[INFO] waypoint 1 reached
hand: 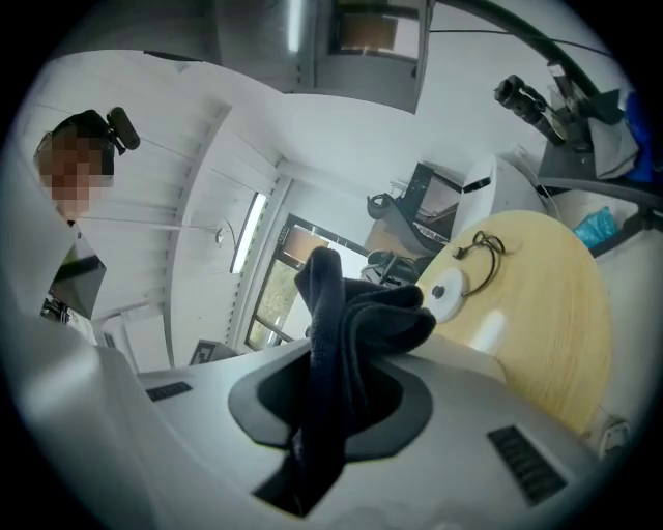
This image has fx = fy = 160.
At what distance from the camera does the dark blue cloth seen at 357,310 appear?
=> 0.09 m
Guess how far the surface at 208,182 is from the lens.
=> 1.45 m
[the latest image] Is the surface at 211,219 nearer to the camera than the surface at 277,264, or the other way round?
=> the surface at 211,219
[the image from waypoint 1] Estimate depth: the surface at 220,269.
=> 2.29 m
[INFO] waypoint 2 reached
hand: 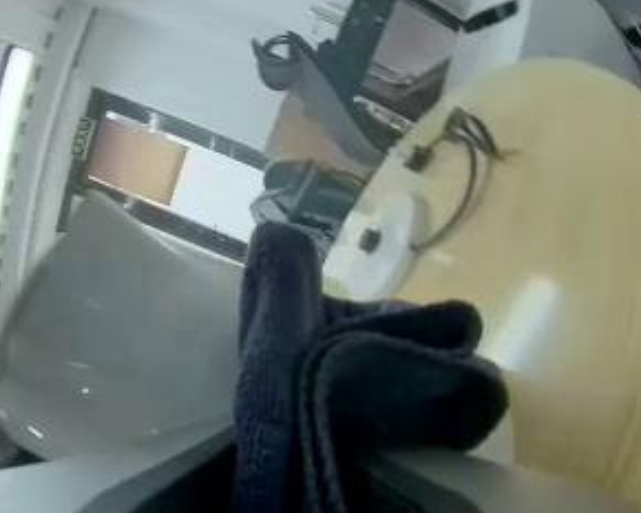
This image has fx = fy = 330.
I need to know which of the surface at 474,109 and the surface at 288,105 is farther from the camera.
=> the surface at 288,105
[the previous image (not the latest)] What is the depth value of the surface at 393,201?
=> 0.91 m
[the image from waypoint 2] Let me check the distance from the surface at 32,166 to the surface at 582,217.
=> 3.18 m
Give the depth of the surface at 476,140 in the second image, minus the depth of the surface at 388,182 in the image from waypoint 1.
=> -1.33 m
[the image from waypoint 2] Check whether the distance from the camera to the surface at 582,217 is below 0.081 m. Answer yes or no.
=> no
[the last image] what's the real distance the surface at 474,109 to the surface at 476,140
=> 0.06 m
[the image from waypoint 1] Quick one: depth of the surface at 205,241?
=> 1.80 m
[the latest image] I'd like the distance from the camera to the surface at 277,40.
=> 1.03 m
